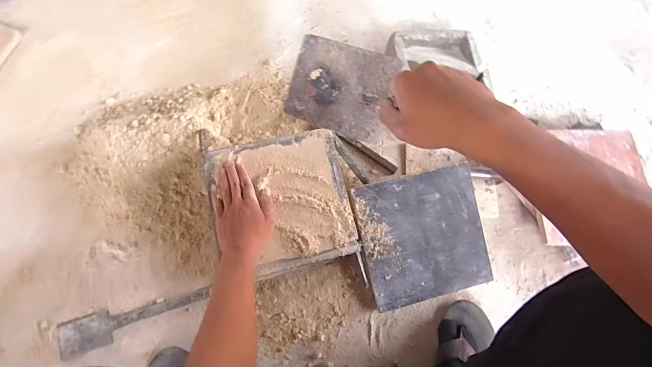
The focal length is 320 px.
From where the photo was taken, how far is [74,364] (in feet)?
1.91

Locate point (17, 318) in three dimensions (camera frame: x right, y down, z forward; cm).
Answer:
(-58.1, 25.4, 60.3)

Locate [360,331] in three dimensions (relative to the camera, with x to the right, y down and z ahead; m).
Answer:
(0.069, 0.293, 0.634)

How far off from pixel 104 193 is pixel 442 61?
2.514 ft

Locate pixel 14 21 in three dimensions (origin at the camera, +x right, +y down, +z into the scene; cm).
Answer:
(-77.1, -40.1, 79.4)

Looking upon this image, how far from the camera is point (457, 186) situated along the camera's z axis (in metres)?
0.64

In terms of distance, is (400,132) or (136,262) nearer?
(400,132)

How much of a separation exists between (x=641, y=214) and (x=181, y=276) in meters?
0.68

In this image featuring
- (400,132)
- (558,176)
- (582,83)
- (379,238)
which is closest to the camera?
(558,176)

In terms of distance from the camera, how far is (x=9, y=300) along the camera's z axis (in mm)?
609

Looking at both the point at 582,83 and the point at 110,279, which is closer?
the point at 110,279

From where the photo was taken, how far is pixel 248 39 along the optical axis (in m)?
0.81

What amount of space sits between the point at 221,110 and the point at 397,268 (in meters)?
0.52

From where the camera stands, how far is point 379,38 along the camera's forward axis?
800mm

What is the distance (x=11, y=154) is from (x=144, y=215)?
37.3 centimetres

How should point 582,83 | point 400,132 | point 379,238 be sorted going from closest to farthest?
point 400,132 < point 379,238 < point 582,83

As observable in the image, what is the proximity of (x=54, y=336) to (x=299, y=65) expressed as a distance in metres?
0.67

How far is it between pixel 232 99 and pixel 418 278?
57.1 centimetres

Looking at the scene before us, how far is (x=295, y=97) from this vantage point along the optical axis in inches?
16.37

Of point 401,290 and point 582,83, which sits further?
point 582,83

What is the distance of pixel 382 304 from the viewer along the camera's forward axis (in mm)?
627

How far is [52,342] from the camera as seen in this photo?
1.958 ft

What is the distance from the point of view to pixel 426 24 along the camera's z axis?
32.40 inches
